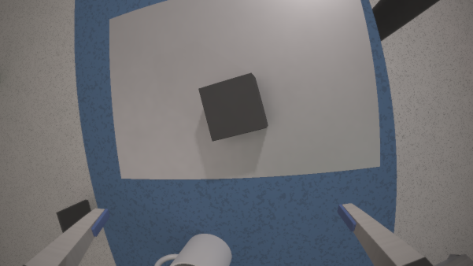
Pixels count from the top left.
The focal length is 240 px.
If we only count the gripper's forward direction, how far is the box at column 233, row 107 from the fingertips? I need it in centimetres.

roughly 21.7 cm

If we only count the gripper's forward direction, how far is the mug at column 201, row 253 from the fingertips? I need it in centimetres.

roughly 18.4 cm

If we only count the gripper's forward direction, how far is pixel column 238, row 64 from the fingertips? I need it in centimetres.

roughly 27.7 cm

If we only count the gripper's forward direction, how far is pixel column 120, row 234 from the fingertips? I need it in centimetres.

roughly 28.0 cm

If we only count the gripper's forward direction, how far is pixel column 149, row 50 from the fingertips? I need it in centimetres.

roughly 31.9 cm

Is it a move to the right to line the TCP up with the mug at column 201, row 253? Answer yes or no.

no

